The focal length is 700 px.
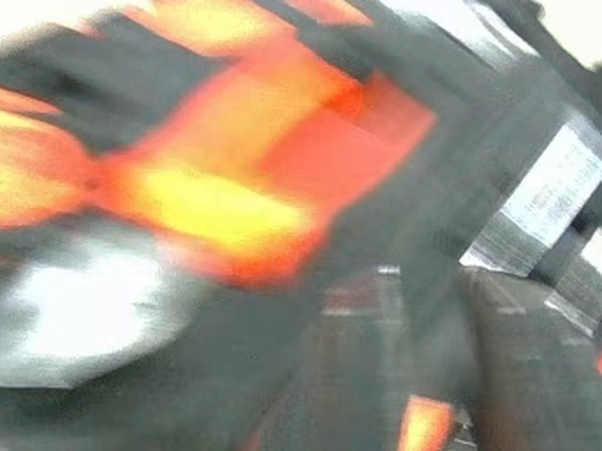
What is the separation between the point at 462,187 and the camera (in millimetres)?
184

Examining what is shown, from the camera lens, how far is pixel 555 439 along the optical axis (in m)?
0.062

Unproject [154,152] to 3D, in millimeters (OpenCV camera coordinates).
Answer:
(-37, -18, 180)

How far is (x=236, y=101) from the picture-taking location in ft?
0.638

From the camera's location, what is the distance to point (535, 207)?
0.183m

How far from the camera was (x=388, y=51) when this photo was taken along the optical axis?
0.705ft

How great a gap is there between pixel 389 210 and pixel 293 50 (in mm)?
63

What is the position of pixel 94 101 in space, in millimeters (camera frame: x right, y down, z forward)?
(-55, -33, 193)

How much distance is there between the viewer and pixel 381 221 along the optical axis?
17.5 centimetres

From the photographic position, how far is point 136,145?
0.182 metres

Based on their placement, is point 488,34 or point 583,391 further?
point 488,34

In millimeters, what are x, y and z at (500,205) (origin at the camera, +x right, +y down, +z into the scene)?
(54, -5, 183)

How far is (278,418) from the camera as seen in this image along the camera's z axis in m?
0.067

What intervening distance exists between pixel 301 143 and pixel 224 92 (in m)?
0.027

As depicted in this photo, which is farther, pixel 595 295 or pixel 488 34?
pixel 488 34

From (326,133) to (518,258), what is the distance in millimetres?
62

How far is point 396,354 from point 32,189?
0.128 metres

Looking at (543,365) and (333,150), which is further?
(333,150)

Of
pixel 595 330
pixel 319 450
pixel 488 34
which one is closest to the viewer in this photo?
pixel 319 450

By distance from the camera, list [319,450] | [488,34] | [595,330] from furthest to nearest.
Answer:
[488,34], [595,330], [319,450]

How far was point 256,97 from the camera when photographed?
196 mm

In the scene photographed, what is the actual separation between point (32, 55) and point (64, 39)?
0.034 feet

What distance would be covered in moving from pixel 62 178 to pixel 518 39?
15.3 centimetres
